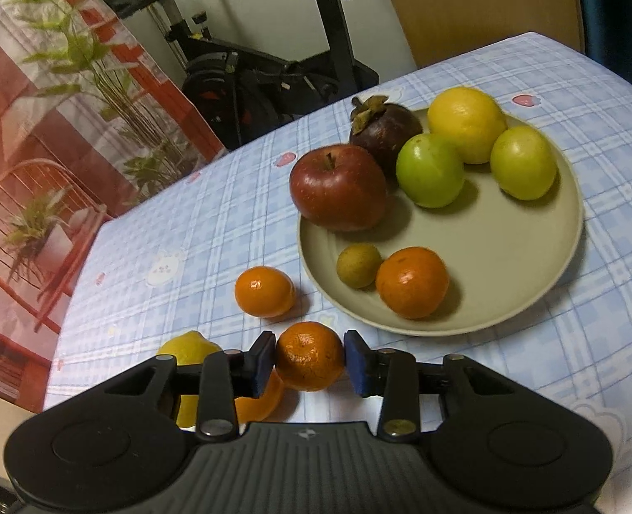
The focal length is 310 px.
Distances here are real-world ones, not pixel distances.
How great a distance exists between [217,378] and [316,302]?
0.135 metres

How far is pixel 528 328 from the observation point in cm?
13.7

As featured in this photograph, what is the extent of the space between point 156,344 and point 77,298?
12.41 inches

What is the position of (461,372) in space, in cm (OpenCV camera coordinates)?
(4.0, 3.2, 7.5)

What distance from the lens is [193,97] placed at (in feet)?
3.520

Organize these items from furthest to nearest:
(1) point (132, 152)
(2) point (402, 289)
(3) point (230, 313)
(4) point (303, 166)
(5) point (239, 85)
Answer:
(5) point (239, 85), (1) point (132, 152), (3) point (230, 313), (4) point (303, 166), (2) point (402, 289)

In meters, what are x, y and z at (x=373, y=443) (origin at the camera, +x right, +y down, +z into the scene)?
(0.012, 0.036, 0.052)

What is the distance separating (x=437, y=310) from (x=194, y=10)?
1.495 meters

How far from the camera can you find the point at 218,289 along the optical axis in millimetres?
265

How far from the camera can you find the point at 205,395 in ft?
0.227

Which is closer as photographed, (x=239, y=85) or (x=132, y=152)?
(x=132, y=152)

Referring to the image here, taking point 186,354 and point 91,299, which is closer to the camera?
point 186,354

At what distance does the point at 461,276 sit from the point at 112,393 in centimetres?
17.7

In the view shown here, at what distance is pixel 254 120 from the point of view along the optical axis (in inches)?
44.36

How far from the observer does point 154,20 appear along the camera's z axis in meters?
1.013

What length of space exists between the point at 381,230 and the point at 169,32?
1.167m

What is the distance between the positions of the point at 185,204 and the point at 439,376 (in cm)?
39.3

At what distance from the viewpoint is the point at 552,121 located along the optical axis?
0.641 ft

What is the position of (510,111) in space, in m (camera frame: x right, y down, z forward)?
(0.180, -0.135, 0.224)

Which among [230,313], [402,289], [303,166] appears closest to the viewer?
[402,289]

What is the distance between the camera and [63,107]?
0.622m

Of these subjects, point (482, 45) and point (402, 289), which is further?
point (482, 45)

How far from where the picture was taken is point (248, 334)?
0.732 feet
